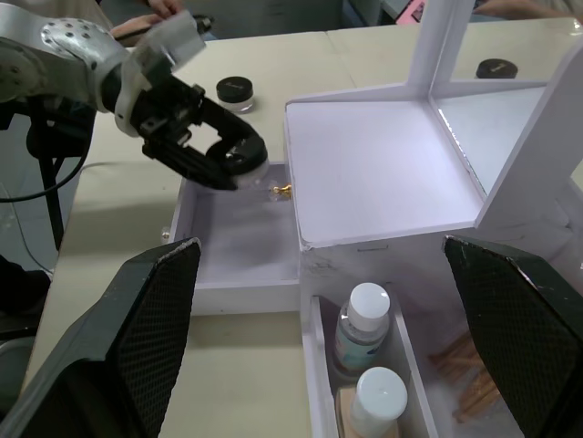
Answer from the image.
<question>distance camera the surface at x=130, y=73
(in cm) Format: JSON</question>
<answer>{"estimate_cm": 26.2}</answer>
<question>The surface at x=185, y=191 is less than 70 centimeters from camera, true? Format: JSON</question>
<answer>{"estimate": true}</answer>
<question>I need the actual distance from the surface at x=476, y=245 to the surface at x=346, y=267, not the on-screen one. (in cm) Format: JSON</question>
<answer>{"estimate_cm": 15.3}</answer>
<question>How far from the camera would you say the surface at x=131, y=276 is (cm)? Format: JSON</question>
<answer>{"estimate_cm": 7.2}</answer>
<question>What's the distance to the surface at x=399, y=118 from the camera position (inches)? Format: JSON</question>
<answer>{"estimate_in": 12.2}</answer>
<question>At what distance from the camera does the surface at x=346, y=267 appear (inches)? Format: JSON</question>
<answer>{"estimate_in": 9.4}</answer>
